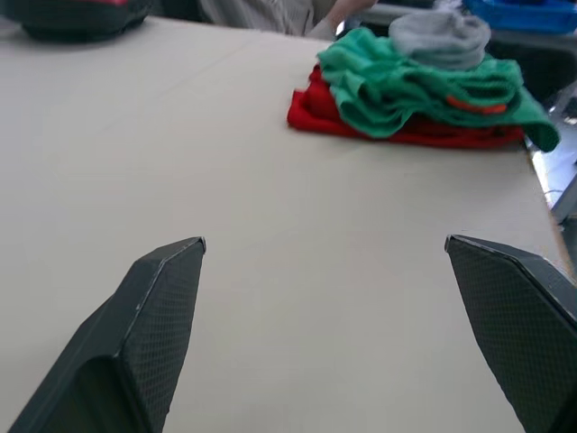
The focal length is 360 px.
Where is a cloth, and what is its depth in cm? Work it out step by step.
Position in the image: (380, 87)
Opposite edges: (322, 73), (550, 122)
Apparent size = sqrt((550 - 322)**2 + (122 - 73)**2) = 233 px
Physical size ~ 24.0 cm
Distance = focal length * physical size / apparent size = 360 * 24.0 / 233 = 37.1 cm
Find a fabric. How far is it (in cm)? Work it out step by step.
Position in the image: (289, 17)
Opposite edges: (210, 20), (324, 20)
Apparent size = 324 - 210 = 114 px
Physical size ~ 31.2 cm
Distance = focal length * physical size / apparent size = 360 * 31.2 / 114 = 98.5 cm
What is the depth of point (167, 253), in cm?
7.9
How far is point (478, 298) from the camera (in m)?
0.09
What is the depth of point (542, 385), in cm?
6.4
